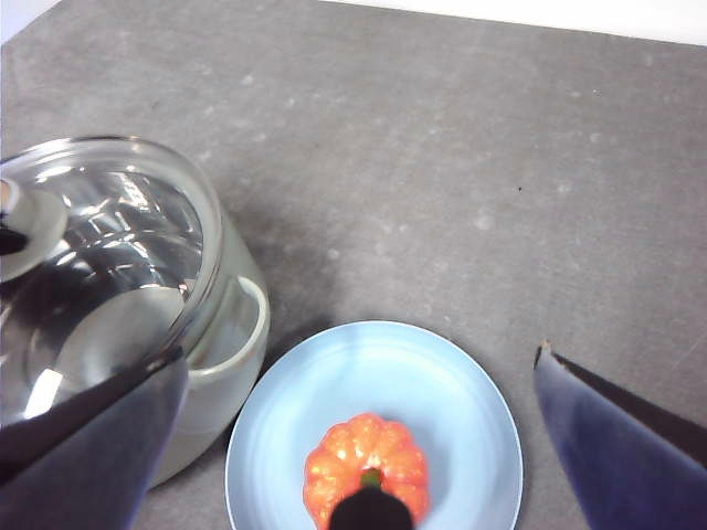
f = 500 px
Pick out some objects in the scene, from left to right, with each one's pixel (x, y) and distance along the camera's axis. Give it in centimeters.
- clear glass lid: [112, 245], 41.6 cm
- white pot: [225, 363], 28.0 cm
- orange pumpkin: [366, 449], 30.7 cm
- light blue plate: [414, 377], 38.7 cm

